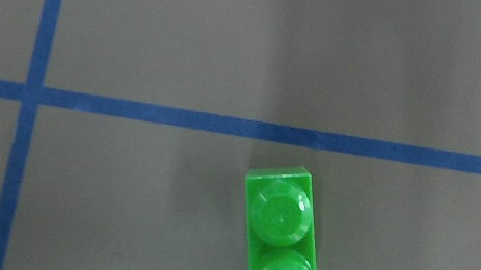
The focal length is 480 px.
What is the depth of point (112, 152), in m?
0.27
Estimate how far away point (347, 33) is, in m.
0.28
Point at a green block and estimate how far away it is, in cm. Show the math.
Location: (279, 196)
Opposite edges: (248, 246), (314, 243)
Size in the image = sqrt((314 - 248)**2 + (246 - 243)**2) = 66 px
Physical size ~ 3.1 cm
Depth = focal length * physical size / size in the image = 480 * 3.1 / 66 = 22.5 cm
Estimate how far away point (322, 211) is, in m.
0.26
